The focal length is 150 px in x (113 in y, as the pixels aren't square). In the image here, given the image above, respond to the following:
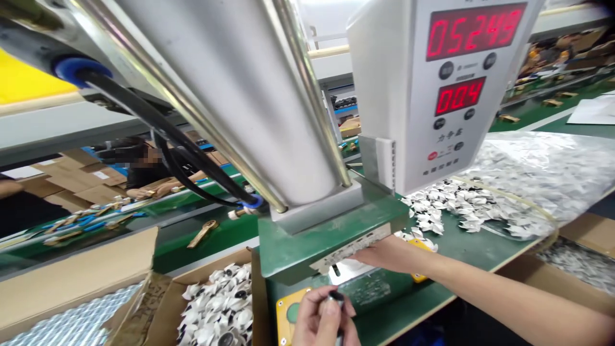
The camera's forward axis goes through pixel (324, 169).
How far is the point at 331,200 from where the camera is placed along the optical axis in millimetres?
118

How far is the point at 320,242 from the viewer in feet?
0.358

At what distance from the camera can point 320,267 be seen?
109 mm

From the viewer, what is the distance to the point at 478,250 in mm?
308

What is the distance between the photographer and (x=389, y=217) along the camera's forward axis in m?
0.117

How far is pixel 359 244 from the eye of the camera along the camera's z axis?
0.386 ft

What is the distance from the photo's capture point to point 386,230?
0.123m

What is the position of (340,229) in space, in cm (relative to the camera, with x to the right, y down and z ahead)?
(1.2, 6.0, 11.5)

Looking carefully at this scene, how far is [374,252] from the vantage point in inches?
7.77

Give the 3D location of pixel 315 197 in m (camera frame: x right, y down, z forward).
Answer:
(-0.007, 0.028, 0.120)

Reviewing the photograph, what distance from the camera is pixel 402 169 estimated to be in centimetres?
11.6
